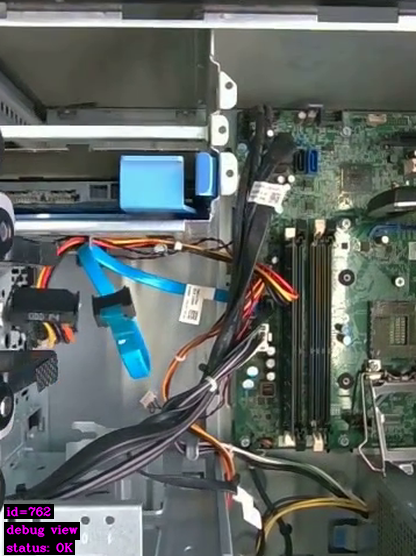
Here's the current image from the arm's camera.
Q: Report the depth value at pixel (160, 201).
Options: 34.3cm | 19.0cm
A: 19.0cm
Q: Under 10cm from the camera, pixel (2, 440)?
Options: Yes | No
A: No
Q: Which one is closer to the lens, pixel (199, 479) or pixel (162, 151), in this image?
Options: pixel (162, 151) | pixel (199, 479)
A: pixel (162, 151)
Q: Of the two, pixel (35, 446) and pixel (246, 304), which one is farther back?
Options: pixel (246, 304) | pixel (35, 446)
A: pixel (35, 446)
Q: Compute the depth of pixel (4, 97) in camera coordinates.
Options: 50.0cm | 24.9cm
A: 24.9cm
